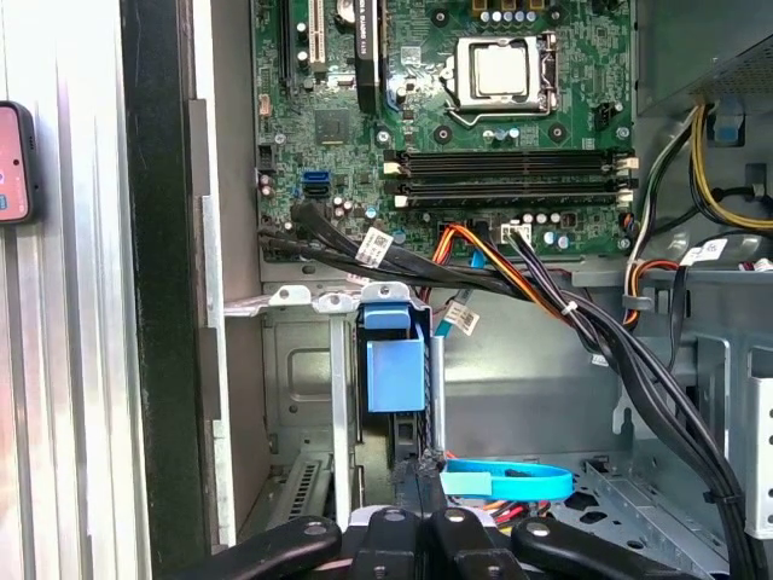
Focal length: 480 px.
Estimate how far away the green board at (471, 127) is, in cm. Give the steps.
Real size ≈ 24.4 cm
Edge pixels: (259, 127), (631, 127)
Size in the image = 631 − 259 = 372 px
Distance from the camera = focal length × real size / size in the image = 480 × 24.4 / 372 = 31.5 cm
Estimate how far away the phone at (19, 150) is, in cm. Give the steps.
Real size ≈ 7.6 cm
Edge pixels: (19, 105), (19, 222)
Size in the image = 222 − 105 = 117 px
Distance from the camera = focal length × real size / size in the image = 480 × 7.6 / 117 = 31.2 cm
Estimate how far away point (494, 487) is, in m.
0.17
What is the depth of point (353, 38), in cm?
30.5
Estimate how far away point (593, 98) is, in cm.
31.1
